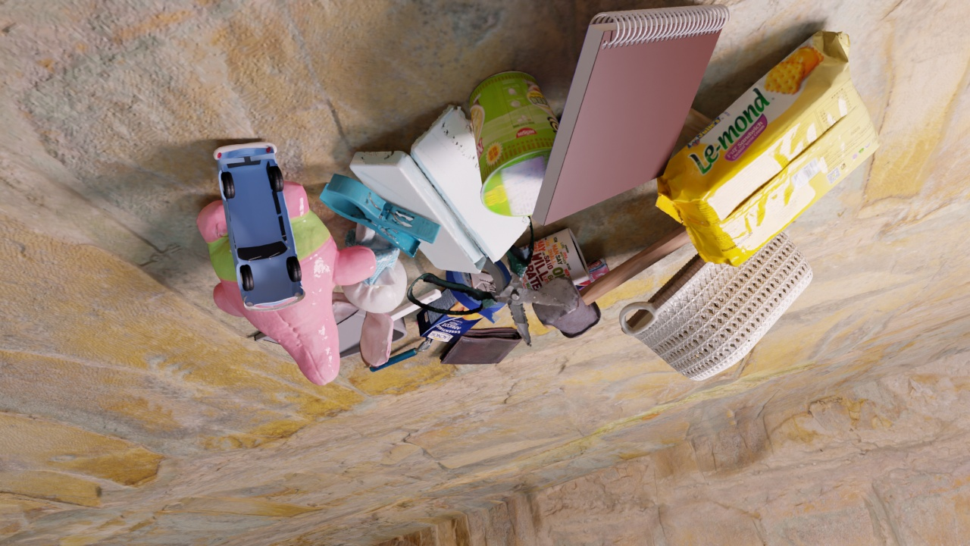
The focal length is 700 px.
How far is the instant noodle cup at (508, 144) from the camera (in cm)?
64.4
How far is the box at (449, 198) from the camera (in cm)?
73.5
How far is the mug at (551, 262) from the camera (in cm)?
94.4
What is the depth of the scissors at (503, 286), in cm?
83.9
